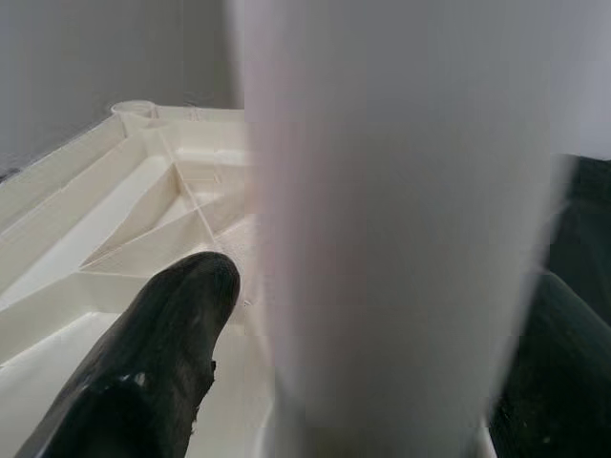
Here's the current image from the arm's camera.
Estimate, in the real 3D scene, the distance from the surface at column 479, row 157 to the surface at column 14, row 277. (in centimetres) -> 26.3 centimetres
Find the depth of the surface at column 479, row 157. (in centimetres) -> 4.8 centimetres
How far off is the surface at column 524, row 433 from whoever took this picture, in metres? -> 0.064 metres
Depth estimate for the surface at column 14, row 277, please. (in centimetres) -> 22.5 centimetres
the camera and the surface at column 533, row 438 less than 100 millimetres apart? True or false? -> true
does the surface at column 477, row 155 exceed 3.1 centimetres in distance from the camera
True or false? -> true
